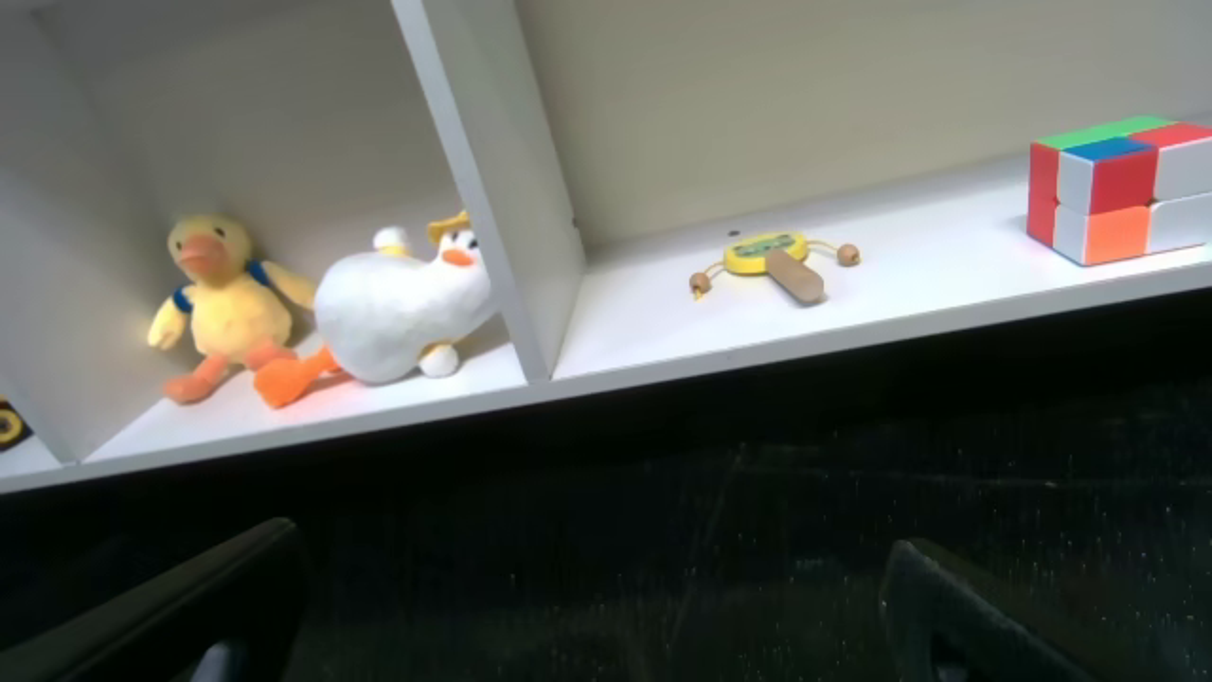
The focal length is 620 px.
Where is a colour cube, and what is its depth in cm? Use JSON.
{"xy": [1122, 186], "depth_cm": 26.5}
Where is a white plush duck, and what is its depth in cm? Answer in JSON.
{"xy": [391, 309], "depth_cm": 33.8}
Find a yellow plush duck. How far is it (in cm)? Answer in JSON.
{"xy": [213, 302], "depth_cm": 42.6}
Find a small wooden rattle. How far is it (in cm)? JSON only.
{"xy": [773, 264], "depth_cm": 35.4}
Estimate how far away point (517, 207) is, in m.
0.322
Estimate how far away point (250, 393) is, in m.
0.401
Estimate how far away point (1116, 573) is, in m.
0.246
